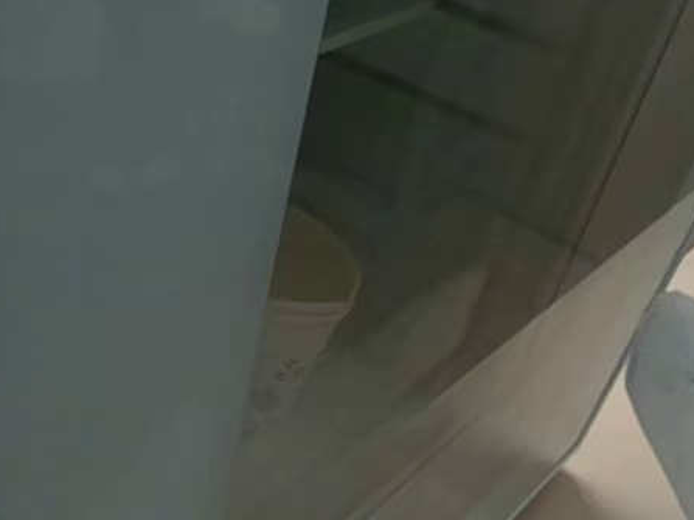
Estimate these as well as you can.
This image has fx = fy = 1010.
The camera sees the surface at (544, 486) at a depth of 51.4 centimeters.
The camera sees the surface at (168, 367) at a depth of 18.0 centimeters.
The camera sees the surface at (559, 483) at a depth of 53.2 centimeters.
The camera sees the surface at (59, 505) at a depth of 17.1 centimeters.
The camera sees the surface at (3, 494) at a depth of 15.6 centimeters.
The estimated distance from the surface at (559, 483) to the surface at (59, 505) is 40.0 centimeters.
